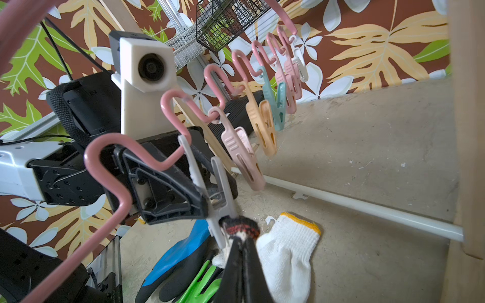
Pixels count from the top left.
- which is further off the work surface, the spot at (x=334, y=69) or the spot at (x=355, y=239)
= spot at (x=334, y=69)
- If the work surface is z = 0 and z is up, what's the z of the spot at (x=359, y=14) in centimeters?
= 15.9
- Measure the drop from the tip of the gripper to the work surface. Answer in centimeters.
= 18.5
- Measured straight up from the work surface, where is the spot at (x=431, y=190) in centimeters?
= 0.0
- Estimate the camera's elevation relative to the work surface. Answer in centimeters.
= 26.5
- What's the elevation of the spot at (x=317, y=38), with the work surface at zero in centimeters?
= 15.1
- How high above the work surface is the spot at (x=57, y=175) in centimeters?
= 27.0
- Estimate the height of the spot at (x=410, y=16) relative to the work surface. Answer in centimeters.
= 11.5
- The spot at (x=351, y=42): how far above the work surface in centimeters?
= 11.0
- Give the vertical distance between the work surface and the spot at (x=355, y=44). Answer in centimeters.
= 10.2
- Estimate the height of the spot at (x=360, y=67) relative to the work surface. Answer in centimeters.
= 4.5
